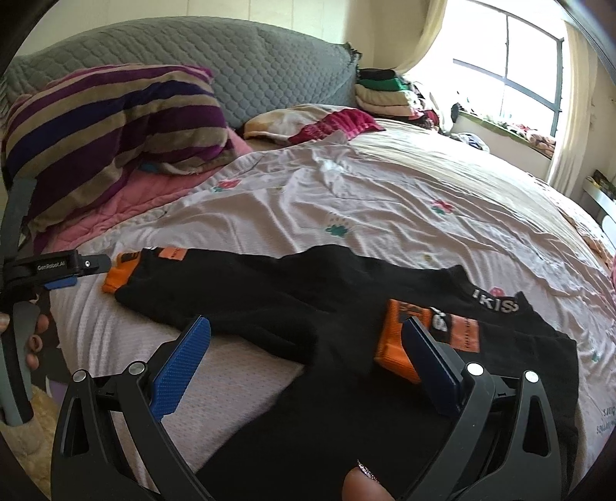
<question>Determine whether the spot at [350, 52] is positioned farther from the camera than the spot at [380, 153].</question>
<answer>yep</answer>
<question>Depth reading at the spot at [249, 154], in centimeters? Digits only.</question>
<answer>56.4</answer>
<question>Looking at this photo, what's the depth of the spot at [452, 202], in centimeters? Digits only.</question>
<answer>48.0</answer>
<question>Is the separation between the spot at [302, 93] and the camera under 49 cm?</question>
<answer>nope</answer>
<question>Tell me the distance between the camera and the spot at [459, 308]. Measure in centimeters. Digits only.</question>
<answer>24.8</answer>
